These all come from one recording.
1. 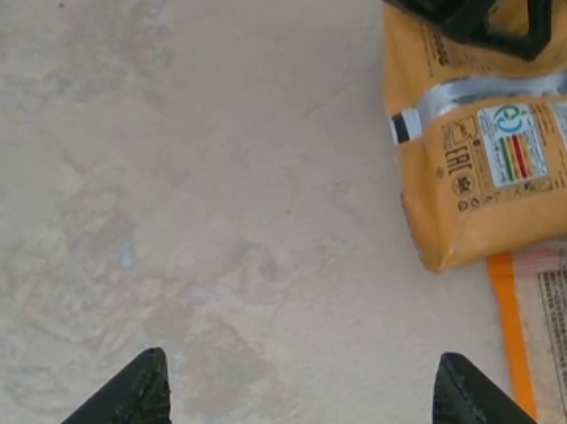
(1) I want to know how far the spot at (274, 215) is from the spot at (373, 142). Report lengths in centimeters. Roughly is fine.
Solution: Best guess: 6 cm.
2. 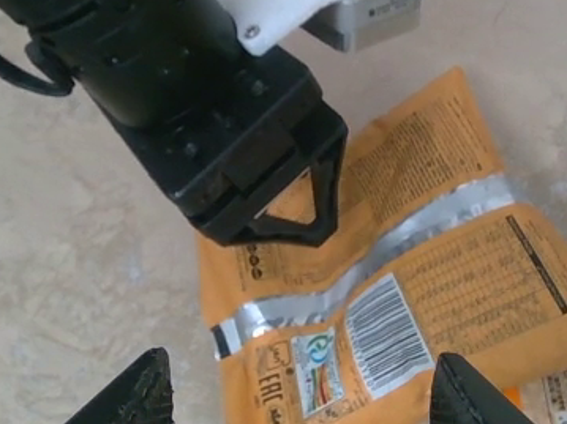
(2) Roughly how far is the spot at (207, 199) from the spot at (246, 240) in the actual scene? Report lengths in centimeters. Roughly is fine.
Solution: Estimated: 3 cm.
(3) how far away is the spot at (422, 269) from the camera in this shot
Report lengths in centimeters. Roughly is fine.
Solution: The depth is 26 cm.
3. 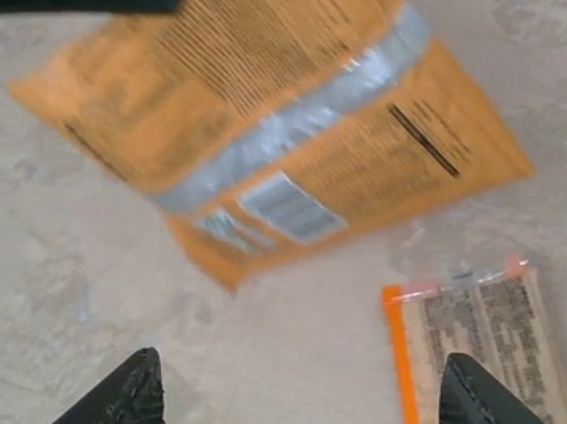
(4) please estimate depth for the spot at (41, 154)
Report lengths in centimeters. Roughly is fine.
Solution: Maybe 48 cm.
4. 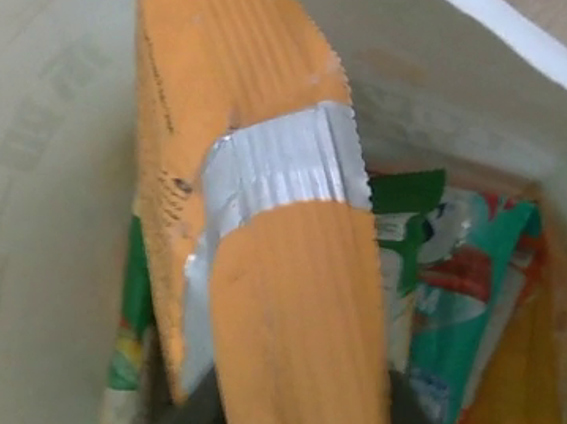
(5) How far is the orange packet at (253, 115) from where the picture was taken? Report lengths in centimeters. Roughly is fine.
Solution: 9 cm, roughly.
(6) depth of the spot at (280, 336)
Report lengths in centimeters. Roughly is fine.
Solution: 7 cm.
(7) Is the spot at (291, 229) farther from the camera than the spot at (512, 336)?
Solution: No.
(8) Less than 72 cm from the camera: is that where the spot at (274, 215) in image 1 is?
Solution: Yes.
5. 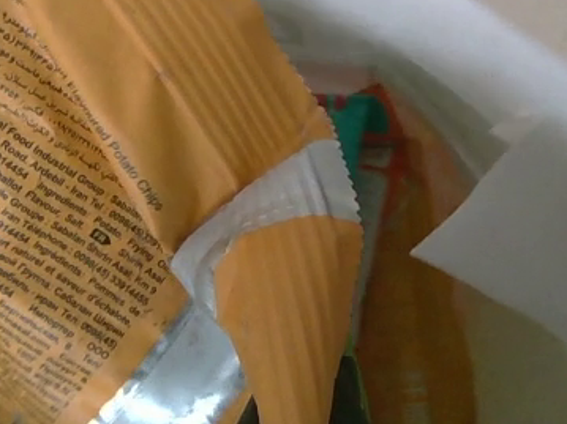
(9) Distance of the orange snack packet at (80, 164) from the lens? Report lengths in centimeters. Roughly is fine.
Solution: 12 cm.
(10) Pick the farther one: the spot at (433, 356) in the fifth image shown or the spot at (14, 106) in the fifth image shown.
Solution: the spot at (433, 356) in the fifth image shown
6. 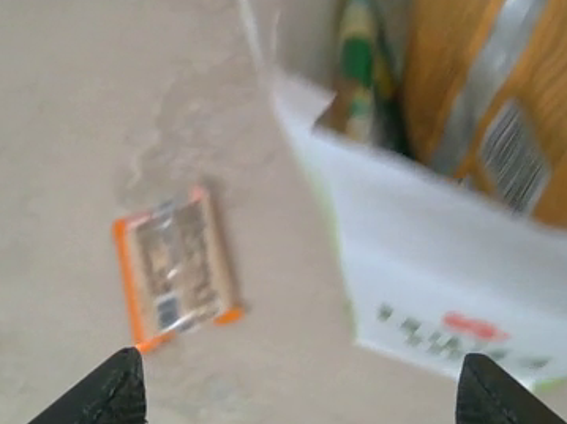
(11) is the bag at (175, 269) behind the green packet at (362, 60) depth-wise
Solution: Yes.
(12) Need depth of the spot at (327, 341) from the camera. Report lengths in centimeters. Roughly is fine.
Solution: I'd estimate 41 cm.
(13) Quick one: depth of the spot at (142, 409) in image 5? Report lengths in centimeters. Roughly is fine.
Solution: Looks like 12 cm.
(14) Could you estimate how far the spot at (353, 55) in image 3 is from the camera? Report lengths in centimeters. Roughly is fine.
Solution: Around 21 cm.
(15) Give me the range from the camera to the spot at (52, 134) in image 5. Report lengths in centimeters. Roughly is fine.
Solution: It's roughly 12 cm from the lens.
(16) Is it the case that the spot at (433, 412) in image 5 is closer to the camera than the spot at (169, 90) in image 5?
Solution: No.
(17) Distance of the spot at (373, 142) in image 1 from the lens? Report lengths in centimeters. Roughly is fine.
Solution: Roughly 33 cm from the viewpoint.
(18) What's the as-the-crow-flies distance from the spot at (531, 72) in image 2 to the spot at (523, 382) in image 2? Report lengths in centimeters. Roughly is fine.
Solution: Straight line: 18 cm.
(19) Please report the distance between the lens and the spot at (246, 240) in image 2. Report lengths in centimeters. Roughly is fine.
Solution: I'd say 24 cm.
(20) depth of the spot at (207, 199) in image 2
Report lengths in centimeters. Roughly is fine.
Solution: It's about 21 cm away.
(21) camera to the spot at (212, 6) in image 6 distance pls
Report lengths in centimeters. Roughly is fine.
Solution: That's 51 cm.
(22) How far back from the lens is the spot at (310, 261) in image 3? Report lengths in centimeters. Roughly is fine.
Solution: Approximately 36 cm.
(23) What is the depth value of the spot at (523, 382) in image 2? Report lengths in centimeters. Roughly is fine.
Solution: Around 24 cm.
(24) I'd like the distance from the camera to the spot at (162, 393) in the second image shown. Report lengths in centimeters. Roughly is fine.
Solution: The depth is 9 cm.
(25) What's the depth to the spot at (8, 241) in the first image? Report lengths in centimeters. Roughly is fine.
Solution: It's roughly 37 cm from the lens.
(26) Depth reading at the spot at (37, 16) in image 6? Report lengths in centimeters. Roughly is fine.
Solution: It's 55 cm away.
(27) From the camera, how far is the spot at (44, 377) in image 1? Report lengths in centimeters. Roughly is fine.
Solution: The depth is 32 cm.
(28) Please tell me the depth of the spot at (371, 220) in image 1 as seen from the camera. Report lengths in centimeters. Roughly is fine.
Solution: 31 cm or so.
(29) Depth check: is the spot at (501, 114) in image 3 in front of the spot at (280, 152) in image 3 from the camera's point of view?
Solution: No.
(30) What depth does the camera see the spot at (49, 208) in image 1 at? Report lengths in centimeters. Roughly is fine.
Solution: Approximately 37 cm.
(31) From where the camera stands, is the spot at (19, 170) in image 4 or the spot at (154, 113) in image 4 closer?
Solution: The spot at (154, 113) in image 4 is nearer.
